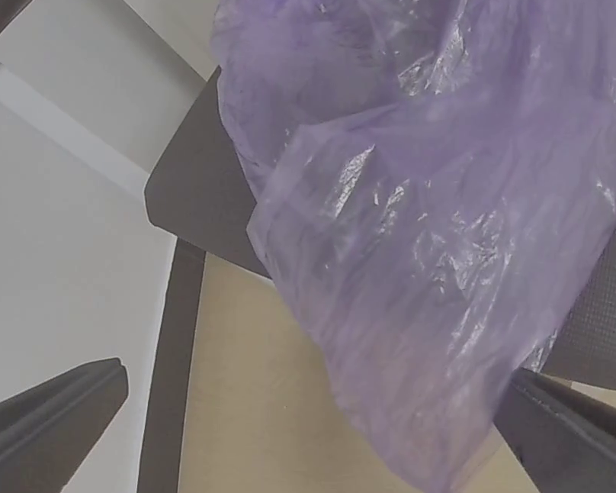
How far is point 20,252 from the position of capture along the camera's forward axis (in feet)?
1.818

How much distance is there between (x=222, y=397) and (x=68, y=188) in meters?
0.483

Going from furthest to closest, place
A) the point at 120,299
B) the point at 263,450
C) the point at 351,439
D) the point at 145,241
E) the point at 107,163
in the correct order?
the point at 145,241
the point at 120,299
the point at 263,450
the point at 351,439
the point at 107,163

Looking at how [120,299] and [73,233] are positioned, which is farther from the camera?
[120,299]

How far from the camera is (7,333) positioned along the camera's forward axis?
0.510 meters

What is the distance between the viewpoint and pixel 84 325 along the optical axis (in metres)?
0.631

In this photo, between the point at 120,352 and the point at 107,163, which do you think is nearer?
the point at 107,163

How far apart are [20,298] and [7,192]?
17.4 cm

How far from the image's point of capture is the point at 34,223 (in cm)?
58.6

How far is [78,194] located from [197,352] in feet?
1.305

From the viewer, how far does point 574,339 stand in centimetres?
11.2

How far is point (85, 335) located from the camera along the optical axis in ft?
2.062

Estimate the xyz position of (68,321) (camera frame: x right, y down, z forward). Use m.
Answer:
(-0.401, 0.138, 0.608)

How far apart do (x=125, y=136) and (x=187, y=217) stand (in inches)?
25.75

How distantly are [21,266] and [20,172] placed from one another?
0.164m

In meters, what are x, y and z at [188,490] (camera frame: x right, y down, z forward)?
(-0.215, 0.460, 0.673)

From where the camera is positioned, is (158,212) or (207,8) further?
(207,8)

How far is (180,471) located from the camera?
70.1cm

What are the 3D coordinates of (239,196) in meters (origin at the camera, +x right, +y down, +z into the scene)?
(-0.042, -0.030, 0.237)

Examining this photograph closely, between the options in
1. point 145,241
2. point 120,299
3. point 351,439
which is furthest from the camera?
point 145,241

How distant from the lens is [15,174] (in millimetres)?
565

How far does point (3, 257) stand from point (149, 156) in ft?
1.363

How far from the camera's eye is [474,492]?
45.3cm
